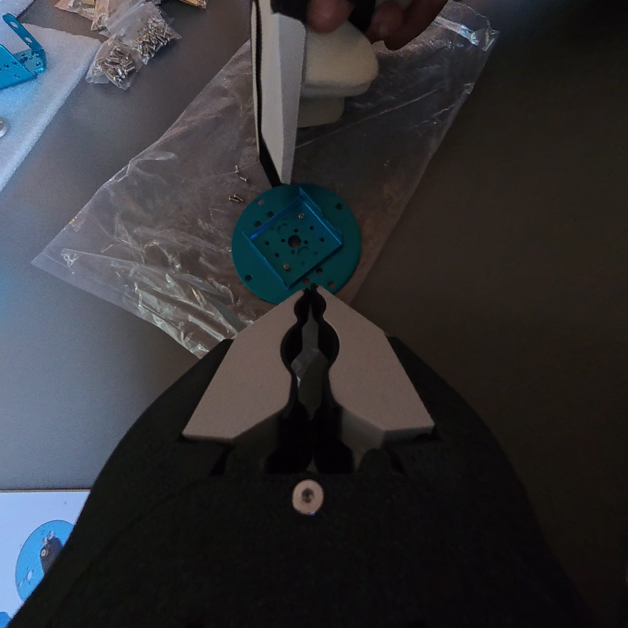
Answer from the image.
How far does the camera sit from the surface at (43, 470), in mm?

151 millimetres

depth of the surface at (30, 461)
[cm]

15.3 centimetres

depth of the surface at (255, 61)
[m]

0.154 metres

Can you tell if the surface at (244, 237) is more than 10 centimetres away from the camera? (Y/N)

Y

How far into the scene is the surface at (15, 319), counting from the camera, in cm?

17.6 centimetres

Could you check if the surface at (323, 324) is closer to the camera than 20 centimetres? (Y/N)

Y

